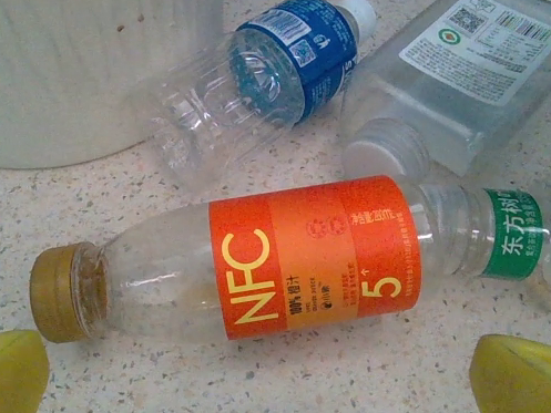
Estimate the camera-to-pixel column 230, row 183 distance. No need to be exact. Around 24 cm
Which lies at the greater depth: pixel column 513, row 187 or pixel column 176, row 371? Pixel column 513, row 187
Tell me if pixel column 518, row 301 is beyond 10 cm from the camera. Yes
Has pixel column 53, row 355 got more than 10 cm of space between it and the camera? Yes
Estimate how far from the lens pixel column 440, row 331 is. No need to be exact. Around 20 cm
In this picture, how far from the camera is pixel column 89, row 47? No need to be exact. Around 19 cm
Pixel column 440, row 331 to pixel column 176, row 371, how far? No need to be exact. Around 12 cm
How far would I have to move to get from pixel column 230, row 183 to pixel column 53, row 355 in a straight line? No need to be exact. Around 12 cm
